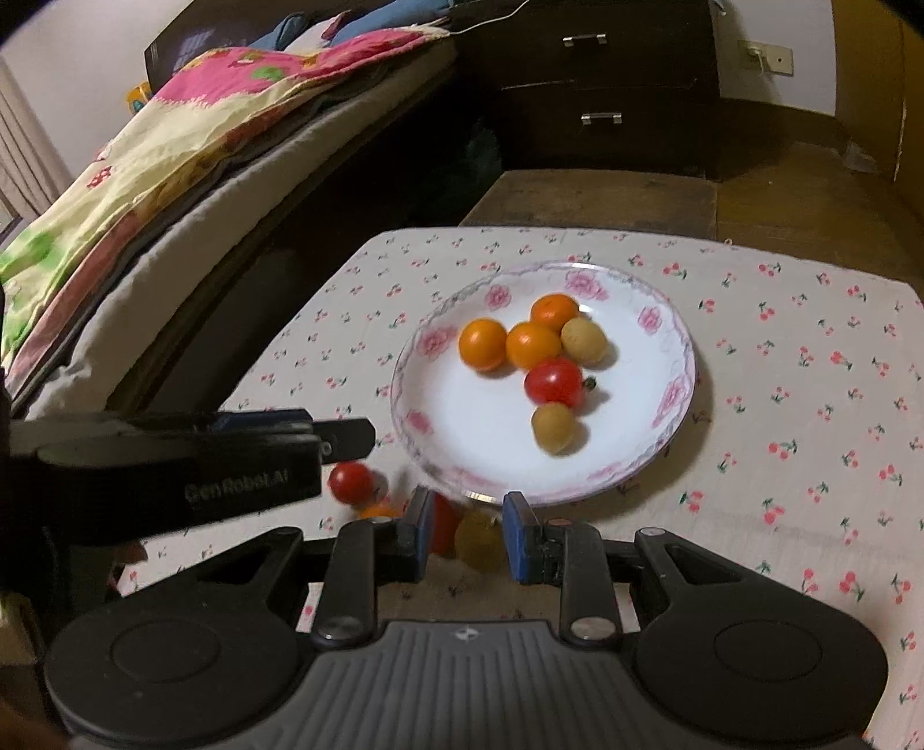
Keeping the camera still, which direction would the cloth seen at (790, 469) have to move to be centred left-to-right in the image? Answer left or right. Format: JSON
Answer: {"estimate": "left"}
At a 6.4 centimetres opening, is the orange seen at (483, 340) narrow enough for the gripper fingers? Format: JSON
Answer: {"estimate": true}
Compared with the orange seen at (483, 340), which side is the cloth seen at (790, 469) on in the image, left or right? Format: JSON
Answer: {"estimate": "right"}
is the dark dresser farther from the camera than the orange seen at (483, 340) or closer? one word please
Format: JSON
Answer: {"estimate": "farther"}
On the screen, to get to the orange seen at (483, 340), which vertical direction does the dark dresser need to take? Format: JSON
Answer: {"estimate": "down"}
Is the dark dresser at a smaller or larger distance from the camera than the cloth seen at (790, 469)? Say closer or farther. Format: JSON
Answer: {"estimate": "farther"}
